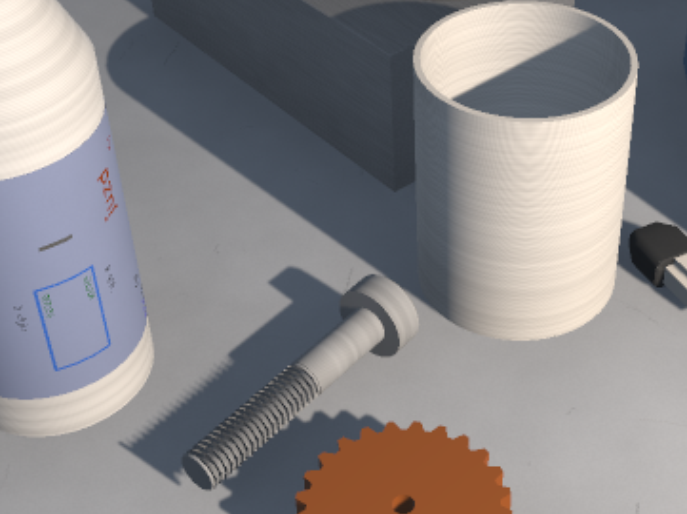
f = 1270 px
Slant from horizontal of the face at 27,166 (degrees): 89 degrees
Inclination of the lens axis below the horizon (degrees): 41 degrees
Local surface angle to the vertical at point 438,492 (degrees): 90 degrees
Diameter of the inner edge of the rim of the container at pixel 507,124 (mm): 59 mm
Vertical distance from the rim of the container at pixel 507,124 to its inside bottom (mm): 77 mm
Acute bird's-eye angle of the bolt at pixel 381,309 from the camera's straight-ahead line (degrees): 44 degrees
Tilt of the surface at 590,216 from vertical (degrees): 0 degrees
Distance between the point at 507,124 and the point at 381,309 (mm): 68 mm
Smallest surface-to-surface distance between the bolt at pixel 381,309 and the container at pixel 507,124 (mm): 14 mm
